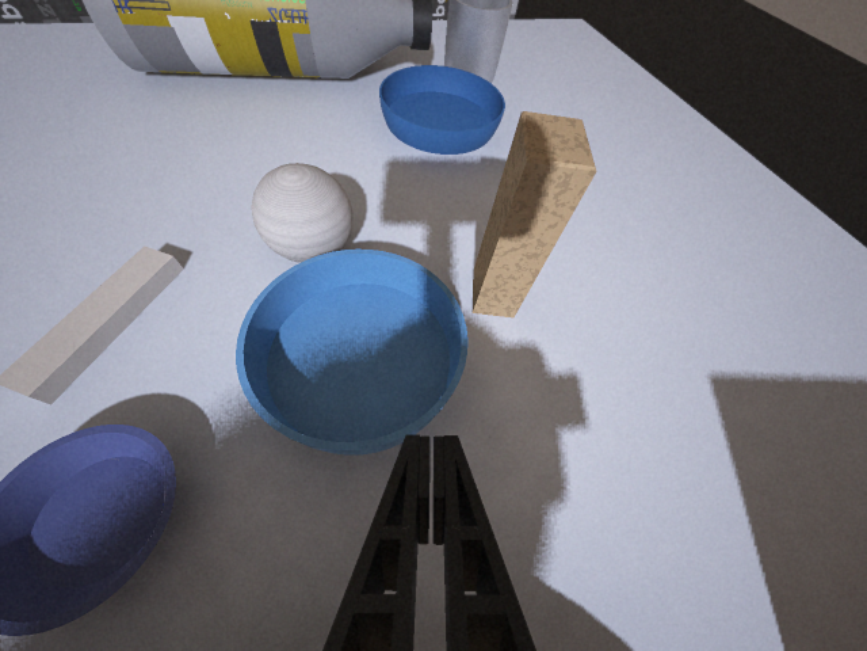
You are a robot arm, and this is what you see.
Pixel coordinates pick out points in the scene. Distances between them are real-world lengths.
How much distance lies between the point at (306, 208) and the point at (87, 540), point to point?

about 13 cm

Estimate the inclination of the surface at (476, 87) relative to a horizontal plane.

about 80°

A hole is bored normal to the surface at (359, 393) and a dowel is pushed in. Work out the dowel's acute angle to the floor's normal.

about 0°

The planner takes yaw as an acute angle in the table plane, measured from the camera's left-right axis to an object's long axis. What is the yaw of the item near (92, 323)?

about 71°

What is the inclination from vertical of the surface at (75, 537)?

about 90°

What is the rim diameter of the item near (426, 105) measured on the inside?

about 8 cm

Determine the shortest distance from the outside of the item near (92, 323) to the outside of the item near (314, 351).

about 6 cm

